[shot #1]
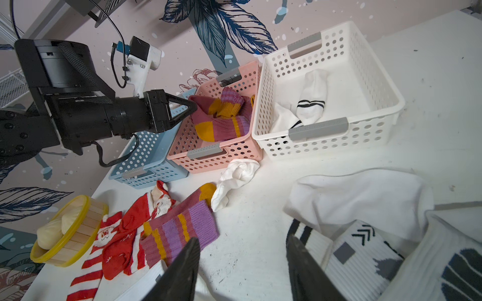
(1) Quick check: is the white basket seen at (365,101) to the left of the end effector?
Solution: no
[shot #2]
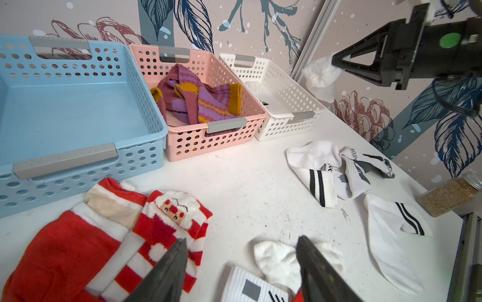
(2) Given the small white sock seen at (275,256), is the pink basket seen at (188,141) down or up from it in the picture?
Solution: up
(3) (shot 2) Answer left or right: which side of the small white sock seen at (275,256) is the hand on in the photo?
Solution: left
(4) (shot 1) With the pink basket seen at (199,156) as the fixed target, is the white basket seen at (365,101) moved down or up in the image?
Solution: down
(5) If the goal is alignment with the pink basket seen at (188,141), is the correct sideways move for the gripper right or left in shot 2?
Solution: left
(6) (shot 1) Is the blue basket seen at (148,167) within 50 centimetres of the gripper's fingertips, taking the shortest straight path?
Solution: yes
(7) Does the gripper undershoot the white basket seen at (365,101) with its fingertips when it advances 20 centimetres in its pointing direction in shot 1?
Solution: yes
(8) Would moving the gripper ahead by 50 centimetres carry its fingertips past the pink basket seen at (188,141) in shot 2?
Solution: yes
